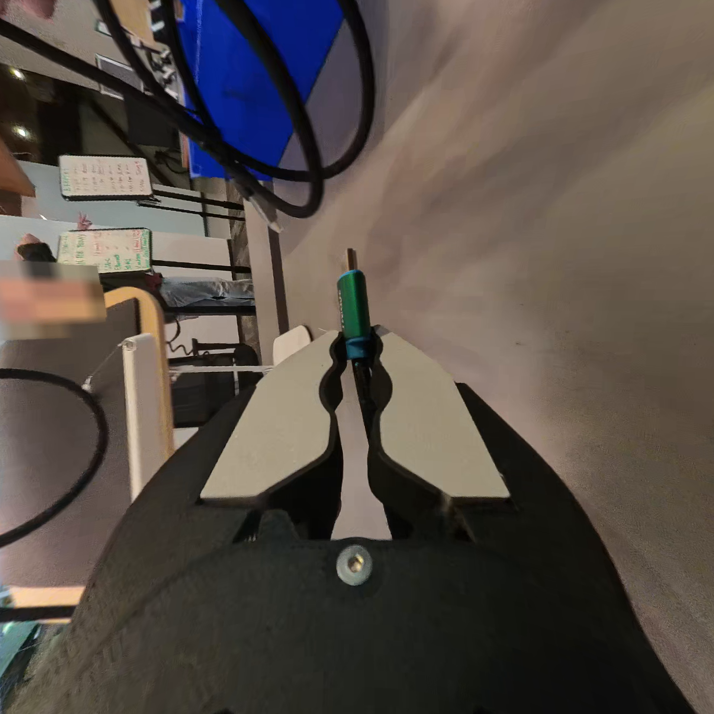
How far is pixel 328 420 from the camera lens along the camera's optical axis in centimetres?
8.1

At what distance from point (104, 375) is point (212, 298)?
2221 millimetres

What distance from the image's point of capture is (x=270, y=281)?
1.595 feet

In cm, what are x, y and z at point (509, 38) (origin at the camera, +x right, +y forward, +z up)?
(6.8, 13.3, 14.1)

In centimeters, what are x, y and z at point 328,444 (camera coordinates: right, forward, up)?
(-0.7, 7.4, -2.2)

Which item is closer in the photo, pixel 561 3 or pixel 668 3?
pixel 668 3

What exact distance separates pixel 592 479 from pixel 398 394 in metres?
0.094

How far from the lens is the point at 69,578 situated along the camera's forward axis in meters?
0.309

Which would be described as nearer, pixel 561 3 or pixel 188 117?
pixel 561 3

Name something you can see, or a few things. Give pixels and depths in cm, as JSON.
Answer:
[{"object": "loose silver-tipped plug", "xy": [266, 216], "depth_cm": 24.0}, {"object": "grey table", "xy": [541, 270], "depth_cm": 13.0}, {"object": "green HDMI plug", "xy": [352, 299], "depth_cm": 11.3}, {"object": "blue sheet", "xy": [239, 77], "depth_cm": 26.8}]

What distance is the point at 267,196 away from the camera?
0.193m

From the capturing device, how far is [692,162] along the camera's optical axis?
9.0cm

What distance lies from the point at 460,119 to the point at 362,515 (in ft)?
1.012

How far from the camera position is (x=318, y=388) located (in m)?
0.092

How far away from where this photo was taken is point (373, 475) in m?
0.078

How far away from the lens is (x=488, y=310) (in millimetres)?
153

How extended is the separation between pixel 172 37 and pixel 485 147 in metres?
0.169

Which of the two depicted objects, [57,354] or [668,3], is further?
[57,354]
